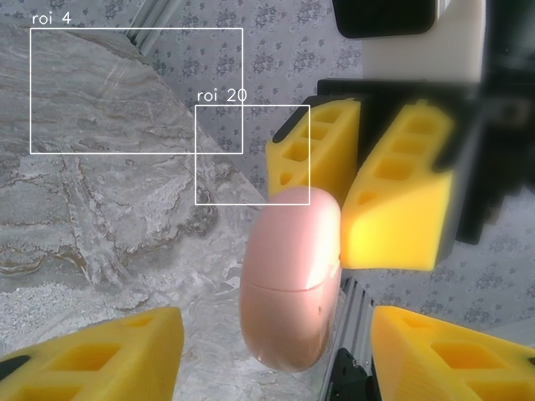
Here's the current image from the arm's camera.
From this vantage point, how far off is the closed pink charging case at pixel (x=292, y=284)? 8.3 cm
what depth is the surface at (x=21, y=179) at 35.1 cm
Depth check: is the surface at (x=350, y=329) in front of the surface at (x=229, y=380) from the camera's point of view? No
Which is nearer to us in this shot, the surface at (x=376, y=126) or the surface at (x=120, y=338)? The surface at (x=120, y=338)
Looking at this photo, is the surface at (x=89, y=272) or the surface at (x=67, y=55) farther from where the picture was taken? The surface at (x=67, y=55)
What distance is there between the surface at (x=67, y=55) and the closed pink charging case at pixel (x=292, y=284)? 60.5 cm
